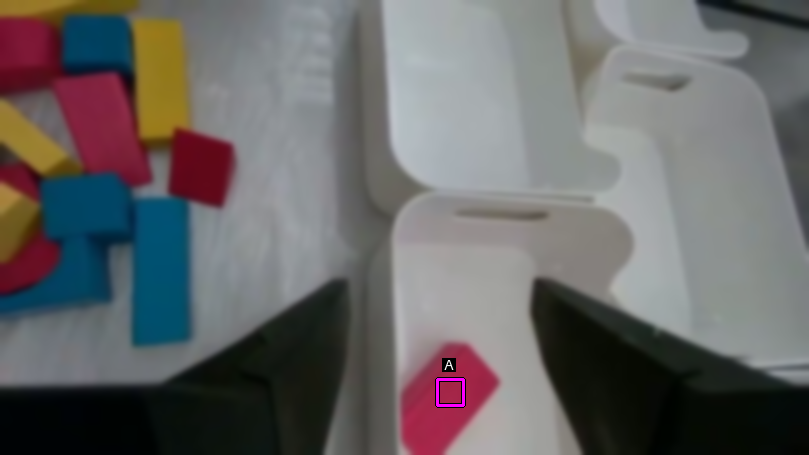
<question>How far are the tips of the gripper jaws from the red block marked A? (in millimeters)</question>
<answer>131 mm.</answer>
